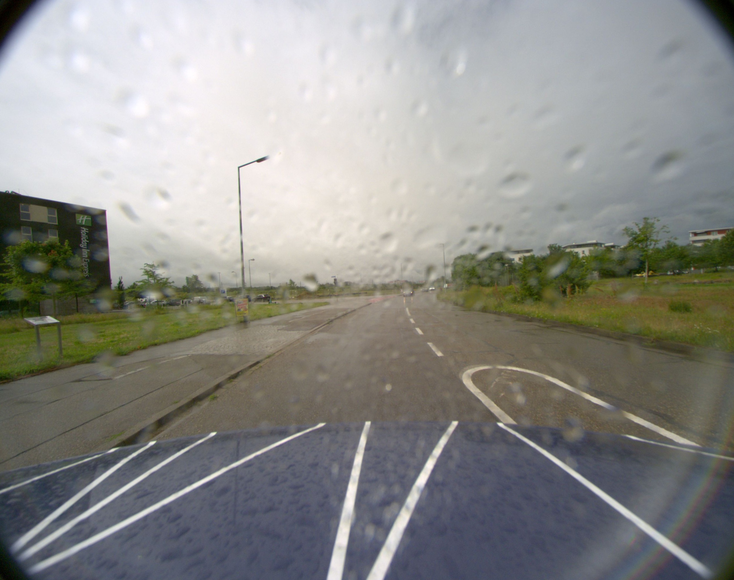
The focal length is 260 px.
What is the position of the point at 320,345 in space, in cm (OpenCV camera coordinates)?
(-151, 164, 803)

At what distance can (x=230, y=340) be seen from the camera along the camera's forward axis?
30.4 ft

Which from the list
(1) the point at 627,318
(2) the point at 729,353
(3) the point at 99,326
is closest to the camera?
(2) the point at 729,353

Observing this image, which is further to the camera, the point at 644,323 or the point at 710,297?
the point at 710,297

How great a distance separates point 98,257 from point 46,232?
5.83 m

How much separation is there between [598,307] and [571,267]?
7.05 m

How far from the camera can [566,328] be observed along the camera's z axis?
9083 millimetres

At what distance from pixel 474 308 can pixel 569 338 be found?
9199mm

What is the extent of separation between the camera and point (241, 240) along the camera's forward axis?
44.6ft

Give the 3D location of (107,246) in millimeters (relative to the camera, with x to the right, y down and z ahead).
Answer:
(-41711, -7470, 41258)

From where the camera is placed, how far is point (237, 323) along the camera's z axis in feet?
44.0

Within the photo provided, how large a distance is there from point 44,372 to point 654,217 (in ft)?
107

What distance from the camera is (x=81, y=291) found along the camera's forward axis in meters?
32.3

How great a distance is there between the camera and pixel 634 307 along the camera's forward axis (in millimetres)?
10387

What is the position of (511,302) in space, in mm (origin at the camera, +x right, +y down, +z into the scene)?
(9273, 649, 16713)

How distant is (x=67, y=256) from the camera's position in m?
17.7

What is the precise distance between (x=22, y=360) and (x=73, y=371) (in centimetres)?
372

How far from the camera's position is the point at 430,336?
28.8 feet

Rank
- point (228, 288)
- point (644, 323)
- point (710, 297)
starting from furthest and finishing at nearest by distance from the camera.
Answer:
point (228, 288) → point (710, 297) → point (644, 323)

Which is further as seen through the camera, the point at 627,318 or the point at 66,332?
the point at 66,332

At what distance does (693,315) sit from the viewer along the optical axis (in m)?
8.42

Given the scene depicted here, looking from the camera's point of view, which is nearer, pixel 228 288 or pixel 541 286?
pixel 541 286

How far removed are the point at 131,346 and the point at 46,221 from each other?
4763cm
